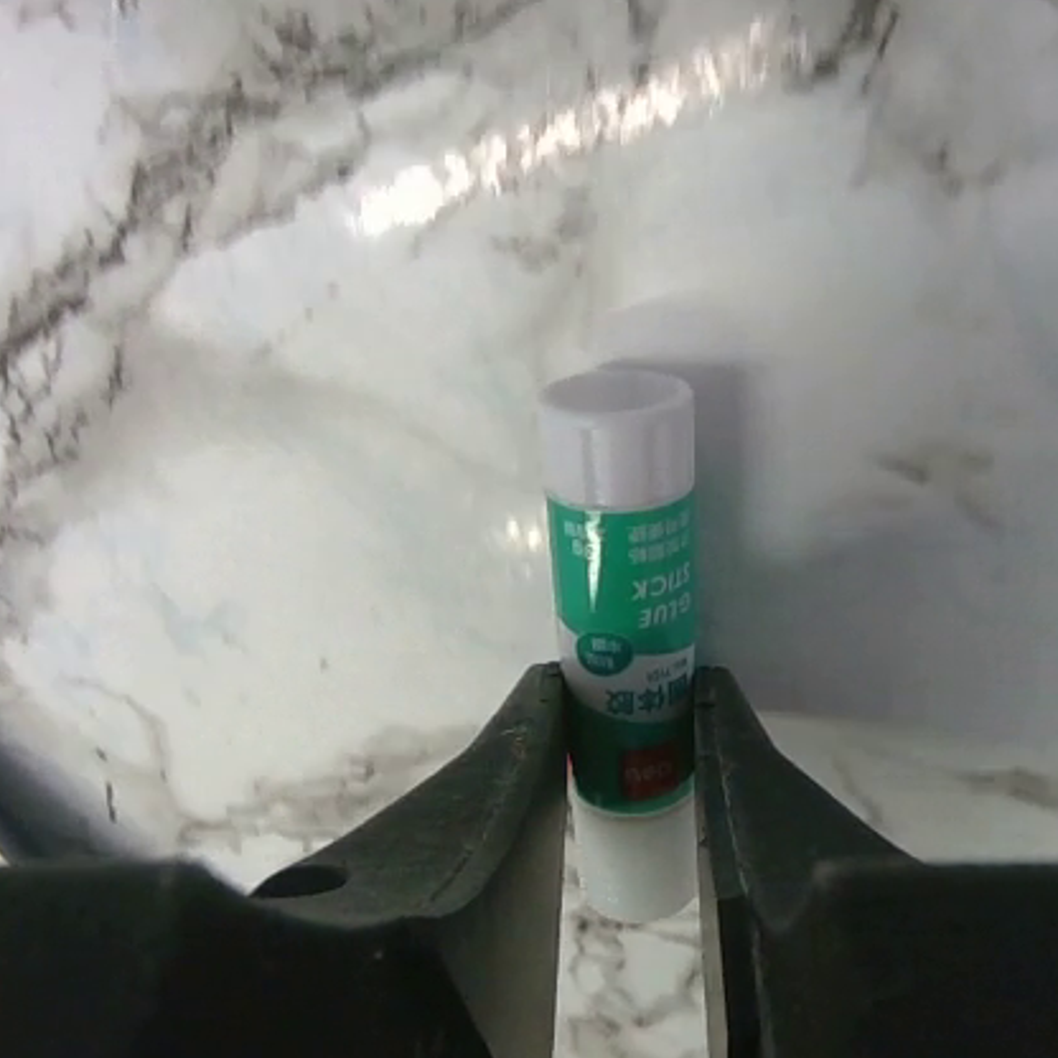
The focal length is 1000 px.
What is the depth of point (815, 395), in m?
0.127
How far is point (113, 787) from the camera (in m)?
0.225
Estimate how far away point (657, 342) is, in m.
0.131
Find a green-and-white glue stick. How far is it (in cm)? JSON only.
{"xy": [614, 425], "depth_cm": 11.6}
